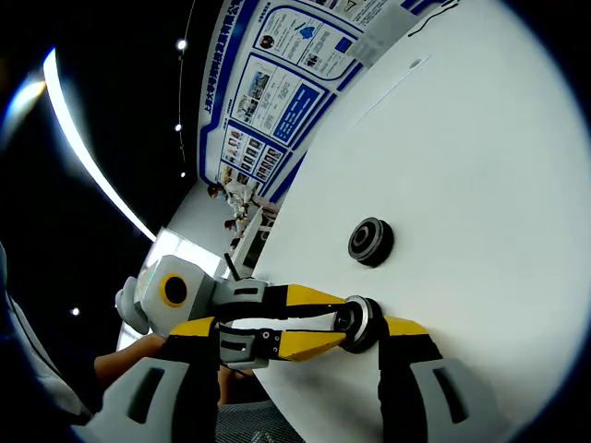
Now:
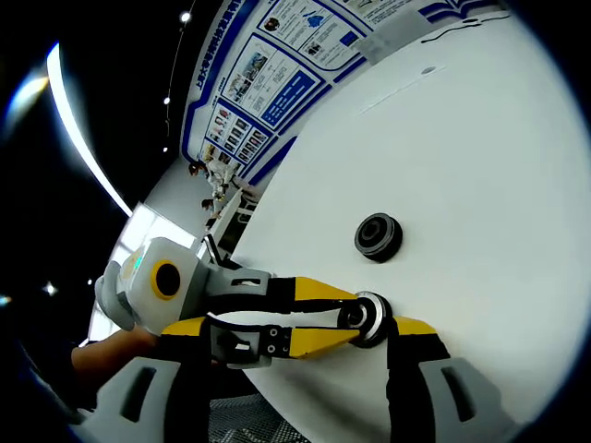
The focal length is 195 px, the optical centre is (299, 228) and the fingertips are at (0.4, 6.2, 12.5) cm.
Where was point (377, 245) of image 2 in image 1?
[366, 249]
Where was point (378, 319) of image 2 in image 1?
[364, 321]
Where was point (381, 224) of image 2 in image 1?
[370, 229]
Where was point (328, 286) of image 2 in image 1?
[318, 292]
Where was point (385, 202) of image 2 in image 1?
[378, 206]
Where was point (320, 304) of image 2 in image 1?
[312, 309]
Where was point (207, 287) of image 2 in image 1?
[213, 297]
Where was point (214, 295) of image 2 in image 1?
[220, 304]
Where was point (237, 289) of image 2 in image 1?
[239, 298]
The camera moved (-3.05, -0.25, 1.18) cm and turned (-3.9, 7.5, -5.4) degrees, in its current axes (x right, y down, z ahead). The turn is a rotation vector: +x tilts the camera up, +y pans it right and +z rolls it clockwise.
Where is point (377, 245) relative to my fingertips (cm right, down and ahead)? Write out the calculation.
In image 1: (366, 249)
Lens distortion: small
Corrected for the turn = (366, 249) rotated by (3.9, -7.5, 5.4) degrees = (337, 240)
Parallax in x = 337 - 377 = -40 px
Pixels from centre = 337 - 299 = 38 px
Depth = (focal length × move right - pixels from centre × move ahead) / parallax = (195 × (-3.05) - 38 × 1.18) / (-40) = (-594.75 - 44.84) / (-40) = -639.59 / (-40) = 16.0 cm
Right of the camera ≈ 6.8 cm
Down from the camera ≈ 1.4 cm
Offset = (right, down, depth) - fingertips = (6.8, 1.4, 16.0) - (0.4, 6.2, 12.5) = (6.4, -4.8, 3.5) cm
Between the fingers? no
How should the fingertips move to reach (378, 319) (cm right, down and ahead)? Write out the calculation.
In image 1: (364, 321)
Lens distortion: too large to triangulate
Depth by eye ≈ 11.3 cm
Right of the camera ≈ 5.3 cm
Down from the camera ≈ 6.1 cm
Offset = (right, down, depth) - fingertips = (5.3, 6.1, 11.3) - (0.4, 6.2, 12.5) = (4.9, -0.1, -1.2) cm
Between the fingers? maybe
